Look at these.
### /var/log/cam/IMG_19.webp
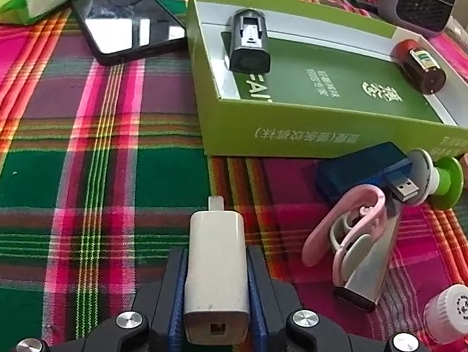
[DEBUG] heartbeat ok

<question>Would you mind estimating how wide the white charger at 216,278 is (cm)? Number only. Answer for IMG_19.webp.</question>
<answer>1.9</answer>
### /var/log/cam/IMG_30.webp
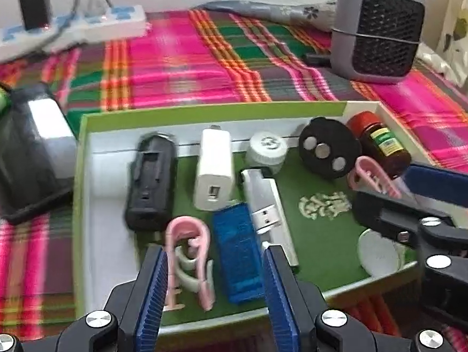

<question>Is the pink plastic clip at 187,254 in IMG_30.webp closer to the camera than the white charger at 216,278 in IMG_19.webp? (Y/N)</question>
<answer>N</answer>
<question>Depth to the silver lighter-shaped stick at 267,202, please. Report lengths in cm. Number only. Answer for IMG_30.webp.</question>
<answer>20.0</answer>
